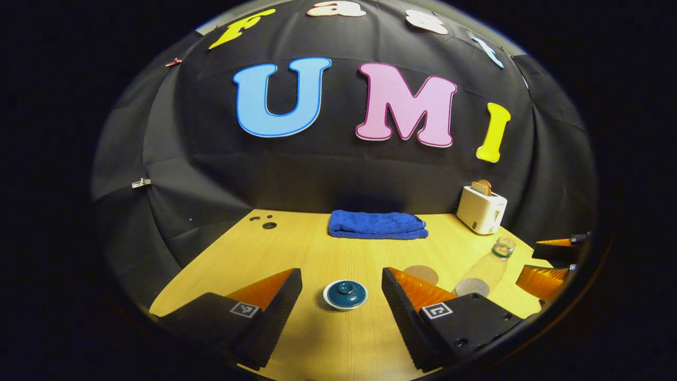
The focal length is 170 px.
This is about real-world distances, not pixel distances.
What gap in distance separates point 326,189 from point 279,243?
0.28 m

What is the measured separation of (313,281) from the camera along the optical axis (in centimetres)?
34.4

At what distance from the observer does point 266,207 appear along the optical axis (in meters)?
0.70

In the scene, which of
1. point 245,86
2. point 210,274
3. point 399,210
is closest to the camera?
point 210,274

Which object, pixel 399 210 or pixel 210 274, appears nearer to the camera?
pixel 210 274

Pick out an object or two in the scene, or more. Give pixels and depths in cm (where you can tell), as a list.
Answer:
- teacup (346, 295): 24.7 cm
- uncapped water bottle (484, 270)
- round coaster (421, 274)
- wooden table (317, 254): 45.5 cm

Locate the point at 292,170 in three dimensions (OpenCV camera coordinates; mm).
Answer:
(-175, -96, 584)

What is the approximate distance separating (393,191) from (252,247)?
53.9 centimetres

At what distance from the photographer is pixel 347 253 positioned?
0.46 m

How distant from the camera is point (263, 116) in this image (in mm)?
451

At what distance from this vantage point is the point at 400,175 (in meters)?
0.59

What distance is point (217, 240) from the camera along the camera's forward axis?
454 millimetres

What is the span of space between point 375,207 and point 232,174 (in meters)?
0.59

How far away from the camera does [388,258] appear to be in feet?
1.42

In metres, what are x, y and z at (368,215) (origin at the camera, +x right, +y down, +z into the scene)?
(0.103, 0.097, 0.671)

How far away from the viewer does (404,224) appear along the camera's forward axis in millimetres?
580

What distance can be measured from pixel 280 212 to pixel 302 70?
2.099 feet
